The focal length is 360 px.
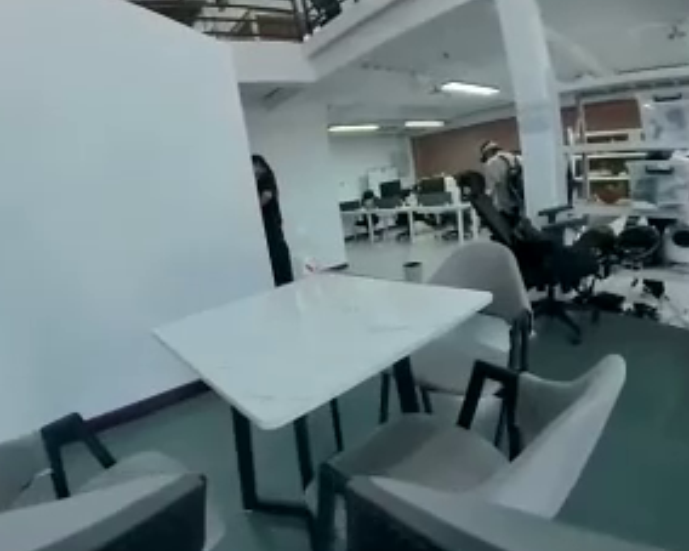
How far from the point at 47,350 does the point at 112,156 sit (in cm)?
105.8

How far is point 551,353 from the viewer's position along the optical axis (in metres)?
2.09

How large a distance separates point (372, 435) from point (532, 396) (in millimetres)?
411

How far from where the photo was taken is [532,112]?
2531 millimetres

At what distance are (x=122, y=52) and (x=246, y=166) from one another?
96.9 cm

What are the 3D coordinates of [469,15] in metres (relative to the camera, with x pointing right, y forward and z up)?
(1.164, 2.918, 2.275)

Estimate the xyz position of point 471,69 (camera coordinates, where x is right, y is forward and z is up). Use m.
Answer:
(1.918, 5.049, 2.990)

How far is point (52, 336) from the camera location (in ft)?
4.74

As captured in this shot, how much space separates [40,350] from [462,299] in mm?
1870

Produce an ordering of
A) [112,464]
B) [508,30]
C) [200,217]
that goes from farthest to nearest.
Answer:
[508,30]
[200,217]
[112,464]

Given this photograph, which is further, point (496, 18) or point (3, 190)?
point (496, 18)

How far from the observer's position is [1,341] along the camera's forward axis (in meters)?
1.26

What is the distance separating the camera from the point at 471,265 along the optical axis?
1.44 m

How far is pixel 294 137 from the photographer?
5.47 meters

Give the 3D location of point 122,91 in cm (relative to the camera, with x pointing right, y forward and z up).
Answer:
(-112.6, 161.9, 100.7)

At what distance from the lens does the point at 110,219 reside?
64.18 inches

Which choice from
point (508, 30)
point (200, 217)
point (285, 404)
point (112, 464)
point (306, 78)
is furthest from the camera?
point (306, 78)

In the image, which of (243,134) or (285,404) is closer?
(285,404)

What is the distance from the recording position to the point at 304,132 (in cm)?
556.4

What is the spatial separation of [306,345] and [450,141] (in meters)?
6.17

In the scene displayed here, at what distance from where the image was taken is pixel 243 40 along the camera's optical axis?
401.0 centimetres

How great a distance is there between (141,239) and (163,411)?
1.02m

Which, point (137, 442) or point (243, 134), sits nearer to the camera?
point (137, 442)
